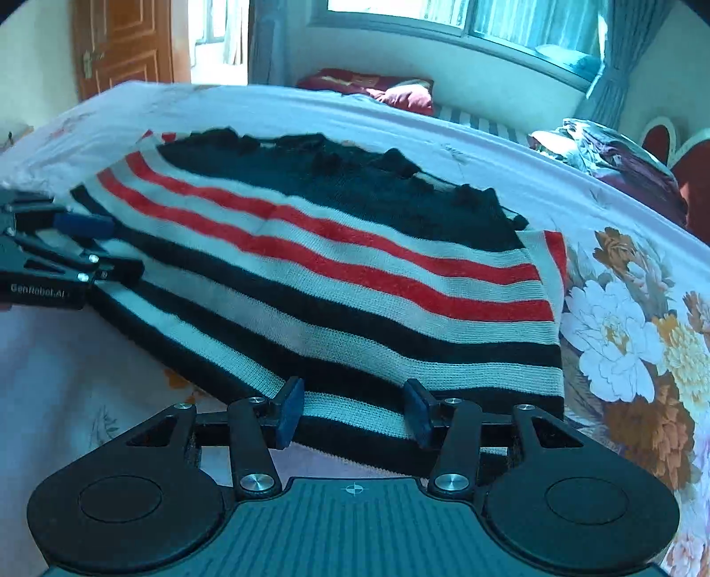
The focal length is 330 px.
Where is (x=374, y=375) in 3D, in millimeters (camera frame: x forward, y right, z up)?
(160, 10, -33)

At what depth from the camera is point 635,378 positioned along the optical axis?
18.8 centimetres

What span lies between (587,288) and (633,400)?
0.114 metres

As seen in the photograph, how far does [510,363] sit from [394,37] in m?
1.893

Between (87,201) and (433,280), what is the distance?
1.047ft

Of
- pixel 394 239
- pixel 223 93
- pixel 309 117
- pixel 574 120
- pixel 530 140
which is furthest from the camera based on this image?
pixel 530 140

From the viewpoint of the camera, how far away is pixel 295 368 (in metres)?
0.162

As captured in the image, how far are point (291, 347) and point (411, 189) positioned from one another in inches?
7.68

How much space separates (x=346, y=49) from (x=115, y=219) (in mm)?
1834

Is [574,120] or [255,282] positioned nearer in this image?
[255,282]

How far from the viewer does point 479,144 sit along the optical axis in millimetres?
414

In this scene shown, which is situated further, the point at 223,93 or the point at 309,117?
the point at 223,93

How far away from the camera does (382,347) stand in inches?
6.66

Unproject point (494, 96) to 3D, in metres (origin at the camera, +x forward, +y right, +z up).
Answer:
(1.400, 0.753, 1.126)

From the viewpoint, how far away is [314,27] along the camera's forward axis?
1386mm

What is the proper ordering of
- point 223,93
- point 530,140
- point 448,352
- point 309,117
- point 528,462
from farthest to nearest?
point 530,140 → point 223,93 → point 309,117 → point 448,352 → point 528,462

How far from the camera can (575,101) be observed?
1235 mm

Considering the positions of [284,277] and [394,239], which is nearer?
[284,277]

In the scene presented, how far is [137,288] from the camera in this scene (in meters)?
0.186

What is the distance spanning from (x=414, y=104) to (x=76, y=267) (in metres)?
1.402

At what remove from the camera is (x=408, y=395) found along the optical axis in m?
0.125

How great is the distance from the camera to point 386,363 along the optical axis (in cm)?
16.4

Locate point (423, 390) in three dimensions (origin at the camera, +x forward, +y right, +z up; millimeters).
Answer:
(116, 25, -30)
